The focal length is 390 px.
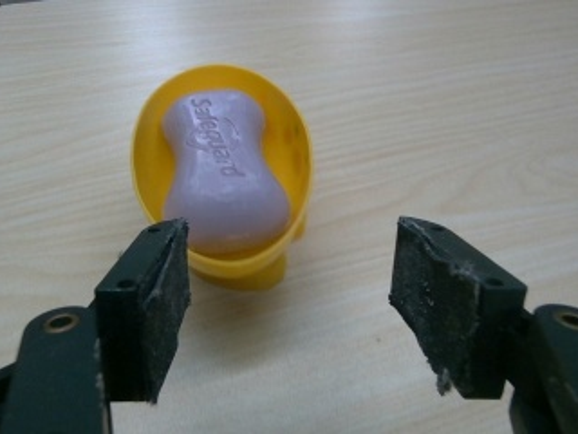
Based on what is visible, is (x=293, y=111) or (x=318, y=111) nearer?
(x=293, y=111)

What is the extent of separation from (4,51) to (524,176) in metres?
0.398

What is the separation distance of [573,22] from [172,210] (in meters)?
0.449

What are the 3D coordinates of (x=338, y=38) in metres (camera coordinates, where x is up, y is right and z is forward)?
(0.158, 0.043, 0.350)

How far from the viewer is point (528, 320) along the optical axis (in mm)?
70

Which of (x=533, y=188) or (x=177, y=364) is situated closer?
(x=177, y=364)

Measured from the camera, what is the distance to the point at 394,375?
164 millimetres

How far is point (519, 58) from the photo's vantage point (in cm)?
34.7

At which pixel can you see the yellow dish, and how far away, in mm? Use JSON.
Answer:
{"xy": [154, 161], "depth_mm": 170}

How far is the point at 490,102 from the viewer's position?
0.984ft

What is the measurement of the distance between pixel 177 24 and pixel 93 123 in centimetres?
15.2

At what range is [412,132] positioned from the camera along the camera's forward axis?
0.884ft

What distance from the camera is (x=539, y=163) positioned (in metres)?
0.258

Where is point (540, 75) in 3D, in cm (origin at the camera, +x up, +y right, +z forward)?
(11.5, 20.4, 33.1)

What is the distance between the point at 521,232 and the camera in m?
0.220

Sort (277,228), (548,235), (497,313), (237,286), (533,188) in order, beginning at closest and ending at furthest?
(497,313)
(277,228)
(237,286)
(548,235)
(533,188)

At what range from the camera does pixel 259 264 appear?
142 mm

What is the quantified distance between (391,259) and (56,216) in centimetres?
17.8
